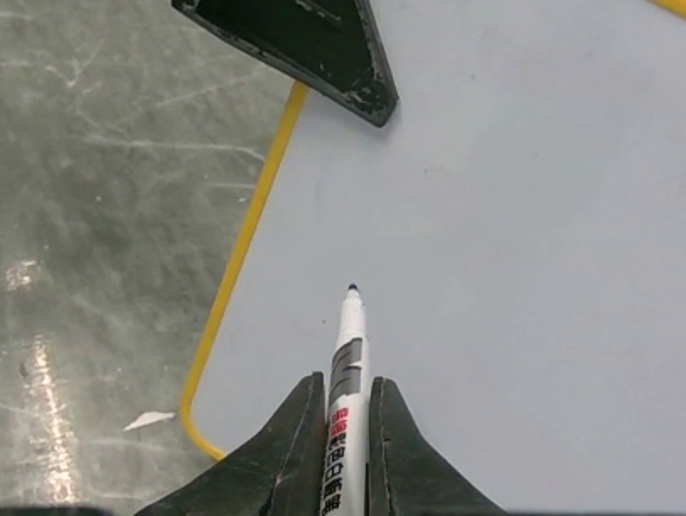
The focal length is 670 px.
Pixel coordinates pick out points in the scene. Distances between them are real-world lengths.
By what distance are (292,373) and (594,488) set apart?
13.9cm

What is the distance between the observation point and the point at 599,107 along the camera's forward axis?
9.33 inches

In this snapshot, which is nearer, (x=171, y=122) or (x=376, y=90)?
(x=376, y=90)

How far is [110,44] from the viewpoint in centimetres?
48.6

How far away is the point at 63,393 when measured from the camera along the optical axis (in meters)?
0.37

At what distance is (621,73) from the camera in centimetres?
23.1

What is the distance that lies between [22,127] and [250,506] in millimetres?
434

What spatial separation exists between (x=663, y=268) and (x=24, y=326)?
33.8cm

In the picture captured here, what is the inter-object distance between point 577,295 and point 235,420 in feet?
0.54

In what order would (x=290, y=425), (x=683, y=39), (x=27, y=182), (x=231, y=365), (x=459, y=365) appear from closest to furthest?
(x=290, y=425) < (x=683, y=39) < (x=459, y=365) < (x=231, y=365) < (x=27, y=182)

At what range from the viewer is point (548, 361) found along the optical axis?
0.26m

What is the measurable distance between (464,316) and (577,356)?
4.8 centimetres

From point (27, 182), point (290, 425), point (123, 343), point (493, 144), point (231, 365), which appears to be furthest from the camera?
point (27, 182)

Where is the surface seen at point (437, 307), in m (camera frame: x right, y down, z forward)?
(0.039, 0.021, 0.273)

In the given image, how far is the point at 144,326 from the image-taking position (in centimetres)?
39.5

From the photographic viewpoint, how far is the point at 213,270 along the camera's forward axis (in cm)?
41.6

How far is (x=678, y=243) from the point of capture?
24.0 cm

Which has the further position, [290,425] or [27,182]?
[27,182]

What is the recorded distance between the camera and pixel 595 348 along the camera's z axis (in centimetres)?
25.8

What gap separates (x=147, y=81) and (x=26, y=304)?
6.96 inches

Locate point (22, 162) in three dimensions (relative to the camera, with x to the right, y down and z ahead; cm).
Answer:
(-20.4, -6.0, 43.6)

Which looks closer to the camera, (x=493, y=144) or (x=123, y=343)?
(x=493, y=144)

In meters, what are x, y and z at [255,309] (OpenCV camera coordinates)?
(-0.039, 0.023, 0.297)
